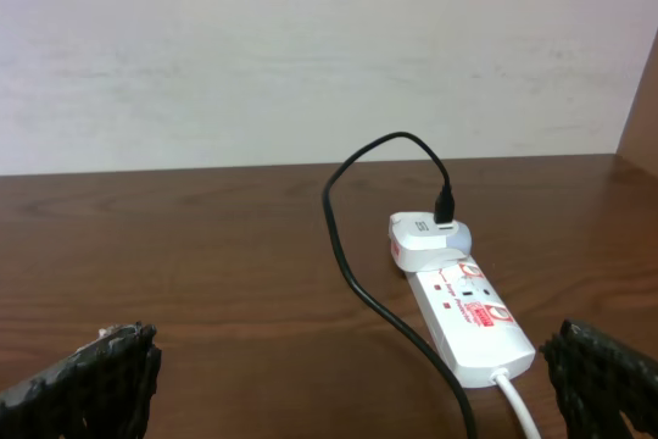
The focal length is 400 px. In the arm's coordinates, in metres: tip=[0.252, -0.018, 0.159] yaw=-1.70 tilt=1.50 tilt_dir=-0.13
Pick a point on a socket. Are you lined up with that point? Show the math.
Socket: pixel (472, 320)
Where the gripper would land if it went straight down: below the picture
Error right in the picture ≈ 0.093 m
Error up in the picture ≈ 0.157 m
Picture right, in the arm's axes = (cos(yaw), sin(yaw)) = (cos(-1.70), sin(-1.70)) = (-0.129, -0.992)
Picture up, in the arm's axes = (-sin(yaw), cos(yaw)) = (0.992, -0.129)
Move = error right × picture right + error up × picture up = 0.093 × (-0.129, -0.992) + 0.157 × (0.992, -0.129) = (0.144, -0.113) m
New position = tip + move = (0.252, -0.018) + (0.144, -0.113) = (0.396, -0.131) m
Length of the move = √(0.144² + (-0.113)²) = 0.183 m
Lined up (within 0.02 m)? 0.183 ≥ 0.02, so no
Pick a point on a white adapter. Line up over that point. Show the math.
White adapter: pixel (429, 238)
Where the gripper would land if it went straight down: below the picture
Error right in the picture ≈ 0.070 m
Error up in the picture ≈ 0.229 m
Picture right, in the arm's axes = (cos(yaw), sin(yaw)) = (cos(-1.70), sin(-1.70)) = (-0.129, -0.992)
Picture up, in the arm's axes = (-sin(yaw), cos(yaw)) = (0.992, -0.129)
Move = error right × picture right + error up × picture up = 0.070 × (-0.129, -0.992) + 0.229 × (0.992, -0.129) = (0.218, -0.099) m
New position = tip + move = (0.252, -0.018) + (0.218, -0.099) = (0.470, -0.117) m
Length of the move = √(0.218² + (-0.099)²) = 0.239 m
Lined up to begin with (within 0.02 m)? 0.239 ≥ 0.02, so no
